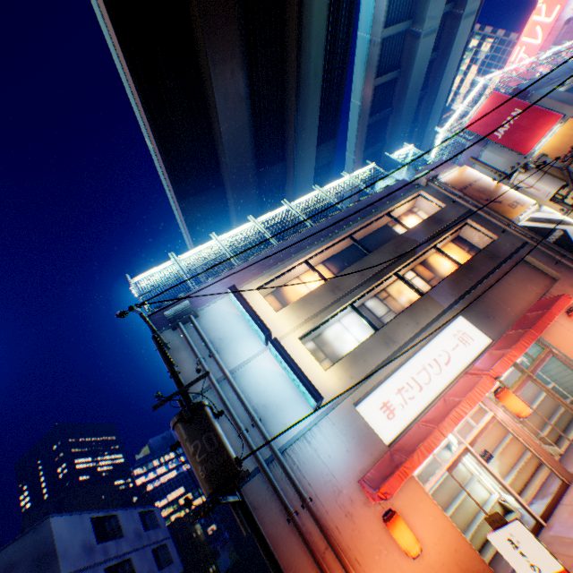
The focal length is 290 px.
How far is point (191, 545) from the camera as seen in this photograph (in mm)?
56656

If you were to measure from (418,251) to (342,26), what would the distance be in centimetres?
2102

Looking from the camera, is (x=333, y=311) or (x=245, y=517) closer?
(x=245, y=517)

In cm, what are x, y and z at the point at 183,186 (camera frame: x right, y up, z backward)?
(-845, 816, -2341)

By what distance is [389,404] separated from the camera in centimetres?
974

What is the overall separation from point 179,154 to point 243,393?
19074 millimetres

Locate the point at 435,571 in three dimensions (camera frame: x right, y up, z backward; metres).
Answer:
(3.74, -7.15, -7.19)

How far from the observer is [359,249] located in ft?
49.4

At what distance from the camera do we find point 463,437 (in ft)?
34.9

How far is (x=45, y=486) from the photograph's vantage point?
5941 centimetres

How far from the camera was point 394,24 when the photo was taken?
77.9 ft

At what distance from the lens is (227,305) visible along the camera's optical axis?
11.8m

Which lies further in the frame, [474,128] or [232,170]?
[232,170]

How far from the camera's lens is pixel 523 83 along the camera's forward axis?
60.4 feet

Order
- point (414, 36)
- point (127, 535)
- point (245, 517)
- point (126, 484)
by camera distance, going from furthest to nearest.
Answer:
point (126, 484) > point (414, 36) > point (127, 535) > point (245, 517)

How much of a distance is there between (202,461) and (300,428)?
4332mm

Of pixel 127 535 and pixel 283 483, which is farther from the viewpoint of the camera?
pixel 127 535

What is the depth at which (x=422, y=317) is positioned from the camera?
11.5 m

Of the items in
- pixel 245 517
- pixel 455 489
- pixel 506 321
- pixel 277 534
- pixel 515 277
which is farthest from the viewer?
pixel 515 277

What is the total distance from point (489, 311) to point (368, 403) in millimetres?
6766

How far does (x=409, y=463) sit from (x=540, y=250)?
474 inches

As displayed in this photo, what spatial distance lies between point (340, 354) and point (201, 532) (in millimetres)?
69002

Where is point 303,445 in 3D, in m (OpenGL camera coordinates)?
(0.54, -4.89, -8.81)
